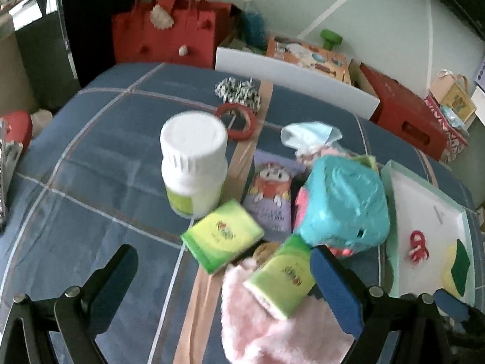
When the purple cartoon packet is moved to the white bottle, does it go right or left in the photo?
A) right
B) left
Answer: B
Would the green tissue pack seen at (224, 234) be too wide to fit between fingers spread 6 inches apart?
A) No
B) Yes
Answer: A
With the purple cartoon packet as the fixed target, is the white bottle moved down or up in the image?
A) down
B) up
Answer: A
